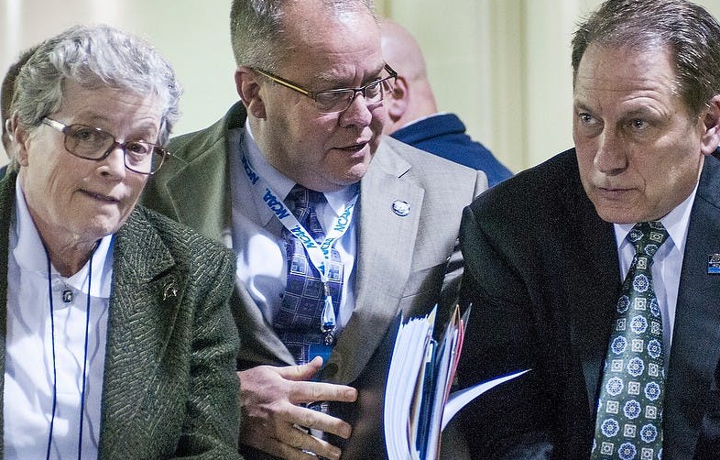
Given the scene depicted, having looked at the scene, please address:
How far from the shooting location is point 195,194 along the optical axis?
4330mm

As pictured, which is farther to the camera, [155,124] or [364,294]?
[364,294]

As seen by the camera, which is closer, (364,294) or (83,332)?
(83,332)

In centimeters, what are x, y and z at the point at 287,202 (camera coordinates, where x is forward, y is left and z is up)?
(443, 16, 6)

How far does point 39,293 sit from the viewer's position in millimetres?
3482

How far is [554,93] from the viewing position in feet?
24.4

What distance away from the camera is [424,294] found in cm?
424

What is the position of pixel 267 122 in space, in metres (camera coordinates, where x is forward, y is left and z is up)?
(4.44, 0.21, 0.24)

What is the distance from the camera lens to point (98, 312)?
3.56 metres

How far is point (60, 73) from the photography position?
3.37m

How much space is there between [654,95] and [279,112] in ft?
3.66

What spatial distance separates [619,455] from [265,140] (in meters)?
1.22

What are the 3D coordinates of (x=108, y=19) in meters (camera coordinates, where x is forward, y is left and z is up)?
(9.78, 1.22, 1.02)

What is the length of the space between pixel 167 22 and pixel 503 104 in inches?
93.9

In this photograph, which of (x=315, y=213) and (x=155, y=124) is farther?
(x=315, y=213)

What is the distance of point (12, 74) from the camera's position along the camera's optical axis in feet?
18.0

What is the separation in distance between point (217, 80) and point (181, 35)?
1.24 ft

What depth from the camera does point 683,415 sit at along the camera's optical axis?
3547 millimetres

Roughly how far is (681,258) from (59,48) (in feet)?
3.95

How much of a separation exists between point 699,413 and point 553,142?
400 centimetres

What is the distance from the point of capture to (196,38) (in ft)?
31.0
